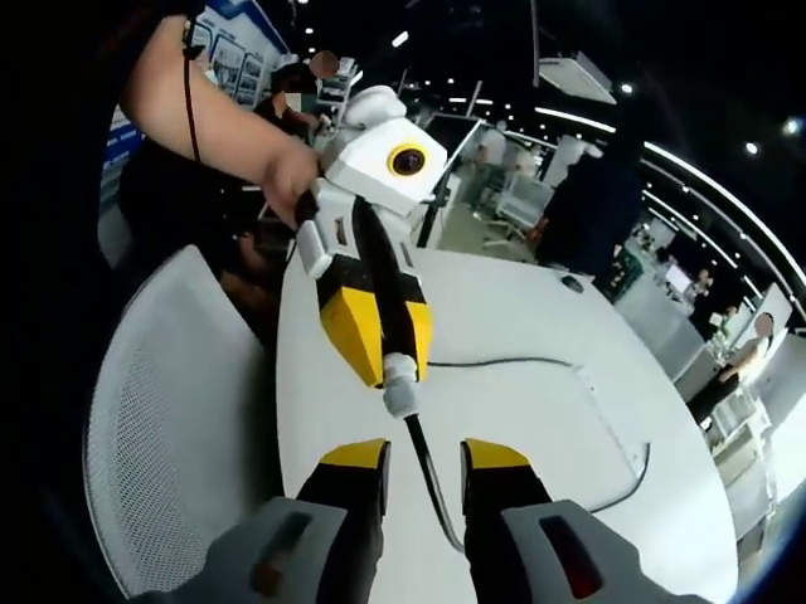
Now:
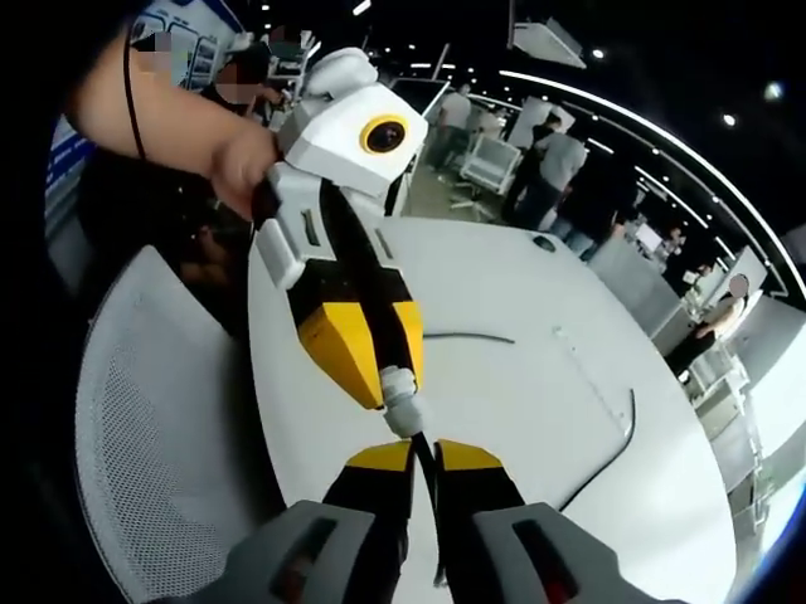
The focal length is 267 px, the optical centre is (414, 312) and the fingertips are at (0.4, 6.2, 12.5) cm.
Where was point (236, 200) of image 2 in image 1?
[282, 207]
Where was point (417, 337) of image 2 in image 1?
[425, 333]
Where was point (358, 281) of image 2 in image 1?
[376, 278]
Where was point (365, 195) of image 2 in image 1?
[393, 213]
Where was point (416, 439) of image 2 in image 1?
[410, 422]
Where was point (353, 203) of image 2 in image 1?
[382, 218]
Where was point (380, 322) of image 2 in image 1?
[391, 314]
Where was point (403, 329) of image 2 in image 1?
[412, 323]
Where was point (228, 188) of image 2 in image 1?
[277, 196]
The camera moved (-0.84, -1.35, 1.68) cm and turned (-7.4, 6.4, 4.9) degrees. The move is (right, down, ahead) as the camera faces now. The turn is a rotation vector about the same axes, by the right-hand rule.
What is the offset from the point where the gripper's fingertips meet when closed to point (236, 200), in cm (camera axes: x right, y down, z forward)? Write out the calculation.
Match in image 1: (282, 207)
Lens distortion: too large to triangulate
Depth ≈ 13.9 cm
Right of the camera ≈ -12.1 cm
Down from the camera ≈ -7.6 cm
Offset = (right, down, depth) - fingertips = (-12.1, -7.6, 13.9) - (0.4, 6.2, 12.5) = (-12.5, -13.8, 1.4) cm
Is that point where the fingertips would close? no
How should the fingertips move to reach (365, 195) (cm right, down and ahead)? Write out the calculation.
Match in image 1: (393, 213)
Lens distortion: too large to triangulate
Depth ≈ 17.0 cm
Right of the camera ≈ -3.4 cm
Down from the camera ≈ -8.1 cm
Offset = (right, down, depth) - fingertips = (-3.4, -8.1, 17.0) - (0.4, 6.2, 12.5) = (-3.8, -14.3, 4.5) cm
Is that point where the fingertips would close? no
